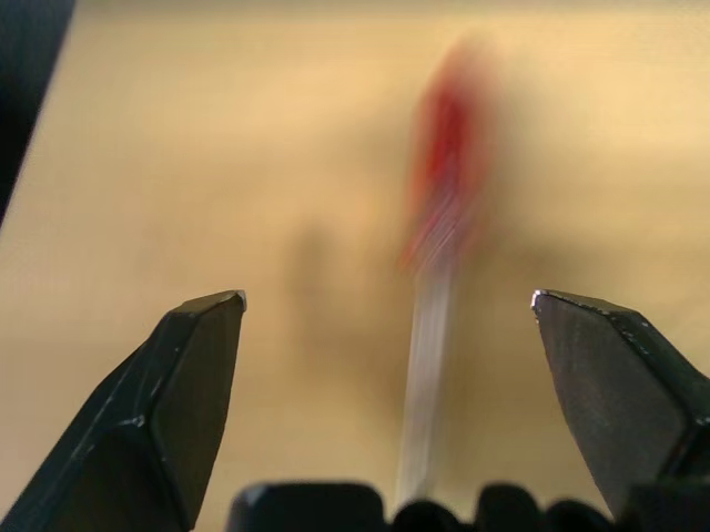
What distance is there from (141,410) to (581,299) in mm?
84

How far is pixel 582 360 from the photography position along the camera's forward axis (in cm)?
8.4

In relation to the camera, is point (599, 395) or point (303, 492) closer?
point (303, 492)

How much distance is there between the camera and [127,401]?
62 millimetres

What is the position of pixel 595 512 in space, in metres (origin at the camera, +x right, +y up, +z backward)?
(0.031, -0.032, -0.056)

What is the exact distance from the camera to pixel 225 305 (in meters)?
0.091

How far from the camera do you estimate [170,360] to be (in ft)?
0.221

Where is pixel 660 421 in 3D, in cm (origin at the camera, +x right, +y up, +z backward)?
(4.5, -2.3, -6.4)

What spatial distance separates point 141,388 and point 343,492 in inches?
1.30

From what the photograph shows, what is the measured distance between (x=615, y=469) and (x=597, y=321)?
0.025 metres

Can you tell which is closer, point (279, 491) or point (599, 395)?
point (279, 491)

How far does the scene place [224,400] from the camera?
8.9cm

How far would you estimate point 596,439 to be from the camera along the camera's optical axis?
7.9 centimetres

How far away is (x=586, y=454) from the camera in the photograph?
0.268ft

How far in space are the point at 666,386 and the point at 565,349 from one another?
27mm

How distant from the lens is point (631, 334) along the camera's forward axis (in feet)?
0.238

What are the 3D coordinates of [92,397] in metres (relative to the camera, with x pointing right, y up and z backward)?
(-0.039, -0.019, -0.064)

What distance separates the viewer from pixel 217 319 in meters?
0.086
